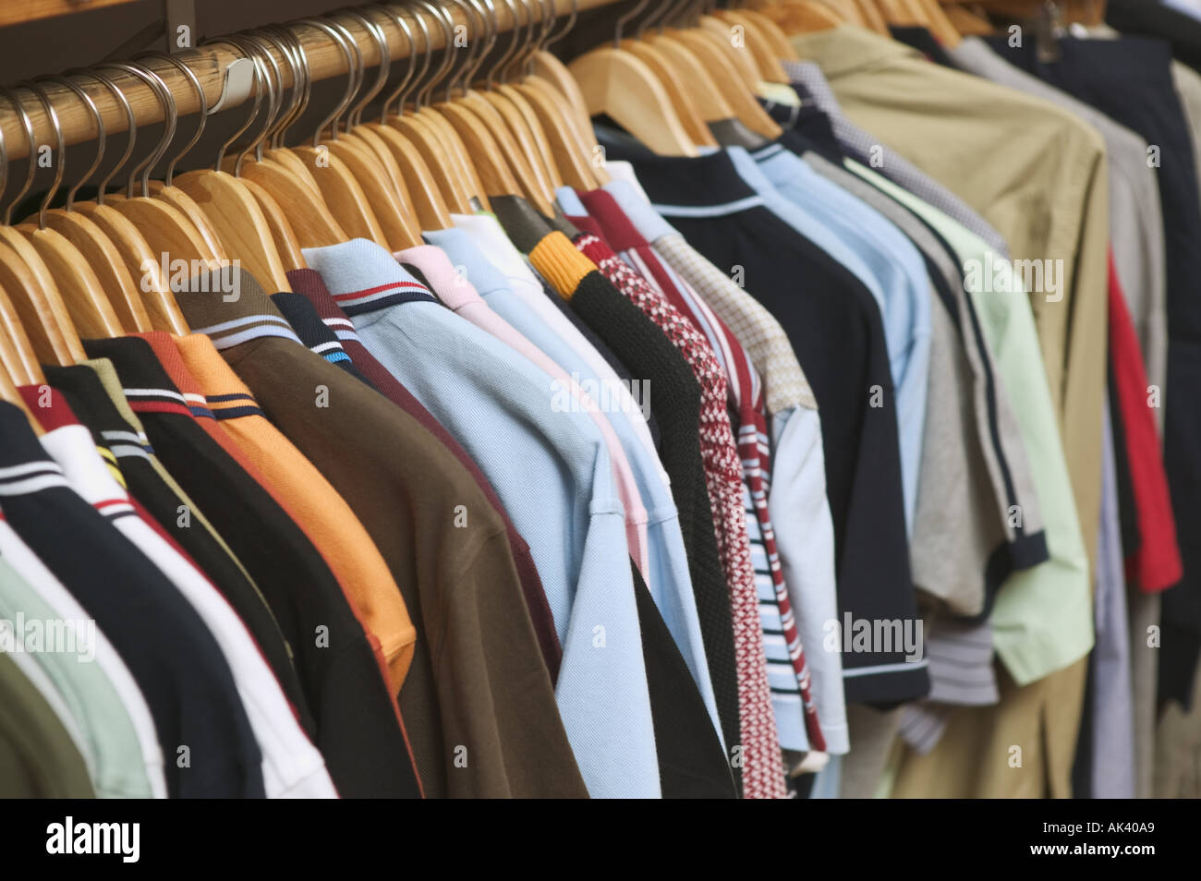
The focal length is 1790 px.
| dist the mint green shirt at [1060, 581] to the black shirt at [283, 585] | 0.88 meters |
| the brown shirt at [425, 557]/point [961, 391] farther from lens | Point [961, 391] |
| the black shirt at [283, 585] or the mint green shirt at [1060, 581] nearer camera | The black shirt |
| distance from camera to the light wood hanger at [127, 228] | 1.26 meters |
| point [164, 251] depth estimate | 1.28 meters |
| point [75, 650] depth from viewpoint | 1.03 meters |
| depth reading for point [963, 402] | 1.67 meters |
